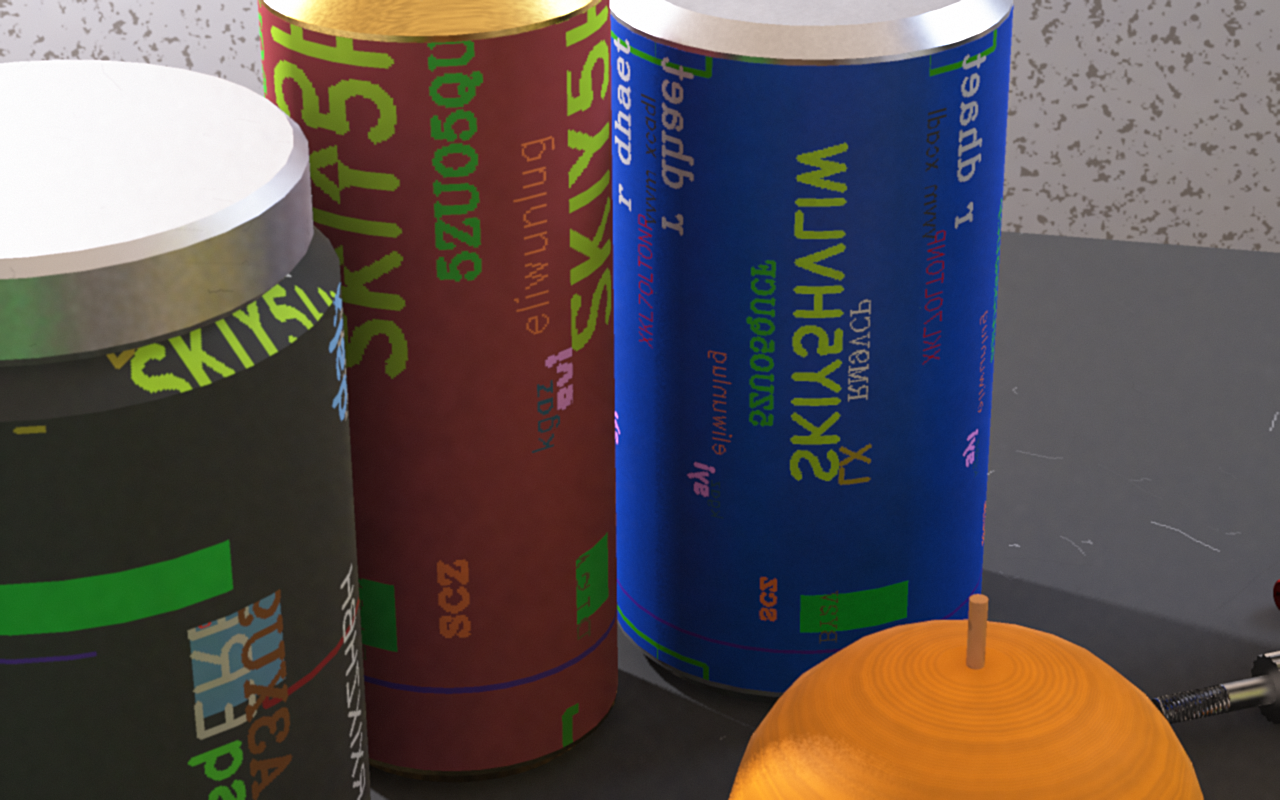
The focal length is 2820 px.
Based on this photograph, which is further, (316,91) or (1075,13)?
(1075,13)

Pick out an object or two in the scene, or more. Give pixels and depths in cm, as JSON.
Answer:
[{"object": "bolt", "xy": [1229, 695], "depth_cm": 47.2}]

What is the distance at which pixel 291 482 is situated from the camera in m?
0.381

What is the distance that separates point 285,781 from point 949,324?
0.134 m

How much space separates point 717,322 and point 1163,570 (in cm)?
12.1

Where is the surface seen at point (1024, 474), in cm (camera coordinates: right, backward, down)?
(7.6, -55.9, 1.5)

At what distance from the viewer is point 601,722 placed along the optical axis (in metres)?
0.472

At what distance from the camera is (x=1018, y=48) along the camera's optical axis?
834mm

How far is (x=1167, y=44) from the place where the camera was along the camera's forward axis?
0.824 m

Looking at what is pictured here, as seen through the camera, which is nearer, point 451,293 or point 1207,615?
point 451,293

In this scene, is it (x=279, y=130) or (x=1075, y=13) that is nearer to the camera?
(x=279, y=130)

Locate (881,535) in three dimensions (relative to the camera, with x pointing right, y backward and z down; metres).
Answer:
(0.040, -0.467, 0.022)

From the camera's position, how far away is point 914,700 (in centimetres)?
37.3

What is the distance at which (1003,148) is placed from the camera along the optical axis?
46.1 centimetres

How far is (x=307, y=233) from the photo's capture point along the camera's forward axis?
1.261 feet

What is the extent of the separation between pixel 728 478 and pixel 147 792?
121 mm

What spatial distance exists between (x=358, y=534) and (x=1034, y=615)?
0.443 ft

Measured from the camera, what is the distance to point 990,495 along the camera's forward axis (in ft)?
1.809
